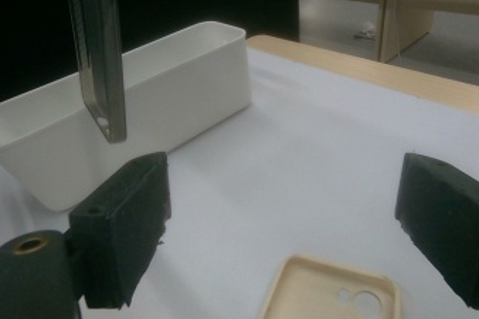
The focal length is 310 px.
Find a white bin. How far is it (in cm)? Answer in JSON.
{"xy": [40, 136], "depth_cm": 26.1}
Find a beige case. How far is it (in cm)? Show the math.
Pixel: (319, 289)
Edge pixels: (272, 287), (396, 287)
Size in the image = 396 - 272 = 124 px
Physical size ≈ 8.2 cm
Depth = focal length × physical size / size in the image = 310 × 8.2 / 124 = 20.5 cm
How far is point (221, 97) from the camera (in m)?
0.37
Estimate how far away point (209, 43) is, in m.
0.42
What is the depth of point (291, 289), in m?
0.22
